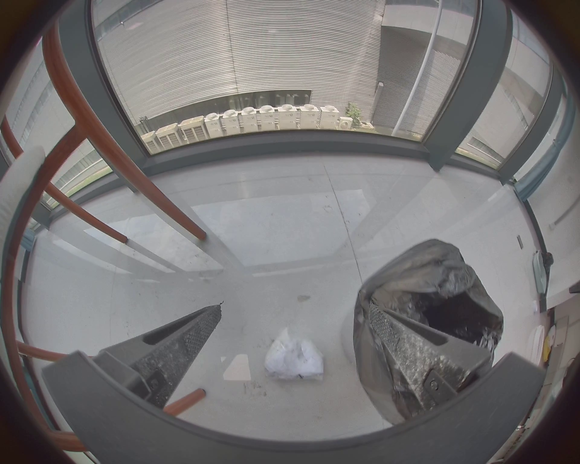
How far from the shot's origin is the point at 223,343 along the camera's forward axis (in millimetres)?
306

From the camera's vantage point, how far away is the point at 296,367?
0.244 m

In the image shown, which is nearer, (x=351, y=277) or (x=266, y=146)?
(x=351, y=277)

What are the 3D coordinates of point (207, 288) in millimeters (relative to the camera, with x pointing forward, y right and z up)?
(362, -210, -143)

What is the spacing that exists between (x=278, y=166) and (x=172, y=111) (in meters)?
0.477

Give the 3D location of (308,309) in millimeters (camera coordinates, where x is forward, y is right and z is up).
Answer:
(352, 44, -184)

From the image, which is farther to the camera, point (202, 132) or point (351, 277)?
point (202, 132)

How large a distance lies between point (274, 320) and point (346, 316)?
0.568ft

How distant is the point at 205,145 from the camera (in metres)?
0.539

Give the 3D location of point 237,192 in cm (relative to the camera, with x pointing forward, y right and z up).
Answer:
(49.9, -17.2, 13.2)

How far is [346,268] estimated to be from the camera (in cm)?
39.8

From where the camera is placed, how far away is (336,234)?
0.440 metres

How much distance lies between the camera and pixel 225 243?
41.8 centimetres

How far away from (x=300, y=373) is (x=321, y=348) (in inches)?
3.56

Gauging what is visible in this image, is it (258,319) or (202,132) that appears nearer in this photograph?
(258,319)

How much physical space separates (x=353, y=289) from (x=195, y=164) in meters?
0.716

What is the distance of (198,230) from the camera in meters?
0.377

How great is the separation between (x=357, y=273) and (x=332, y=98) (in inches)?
24.61

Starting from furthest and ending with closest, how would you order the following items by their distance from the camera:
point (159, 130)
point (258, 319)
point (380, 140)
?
point (380, 140) → point (159, 130) → point (258, 319)

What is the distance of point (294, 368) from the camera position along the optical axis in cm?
24.4

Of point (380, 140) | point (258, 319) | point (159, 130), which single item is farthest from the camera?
point (380, 140)

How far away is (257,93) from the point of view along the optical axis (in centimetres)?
43.8

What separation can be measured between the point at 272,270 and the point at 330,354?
0.813ft
